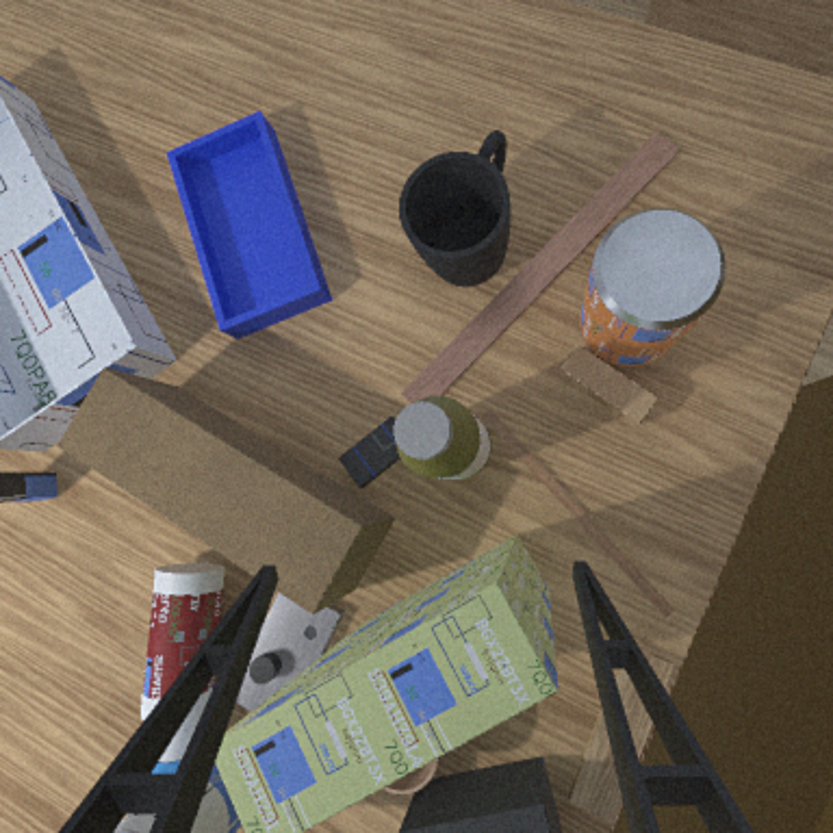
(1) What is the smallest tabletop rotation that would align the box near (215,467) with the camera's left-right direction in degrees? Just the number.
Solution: 30
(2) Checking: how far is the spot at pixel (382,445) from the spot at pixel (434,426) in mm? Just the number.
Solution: 147
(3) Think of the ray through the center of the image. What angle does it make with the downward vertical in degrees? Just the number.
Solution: 14
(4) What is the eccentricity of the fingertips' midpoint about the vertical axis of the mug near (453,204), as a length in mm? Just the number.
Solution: 211
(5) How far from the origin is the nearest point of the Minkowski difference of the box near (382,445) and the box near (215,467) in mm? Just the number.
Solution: 6
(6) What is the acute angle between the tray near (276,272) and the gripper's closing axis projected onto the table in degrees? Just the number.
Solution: 70
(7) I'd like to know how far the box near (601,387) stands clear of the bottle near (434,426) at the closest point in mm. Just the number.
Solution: 69
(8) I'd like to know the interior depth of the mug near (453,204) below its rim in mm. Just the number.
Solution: 71
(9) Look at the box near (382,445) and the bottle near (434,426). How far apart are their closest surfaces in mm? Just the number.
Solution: 9
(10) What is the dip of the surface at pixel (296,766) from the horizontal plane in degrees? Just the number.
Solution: 0
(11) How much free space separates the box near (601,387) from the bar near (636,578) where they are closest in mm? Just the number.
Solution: 56
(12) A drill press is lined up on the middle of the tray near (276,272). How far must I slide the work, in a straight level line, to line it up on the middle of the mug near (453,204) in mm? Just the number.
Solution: 185
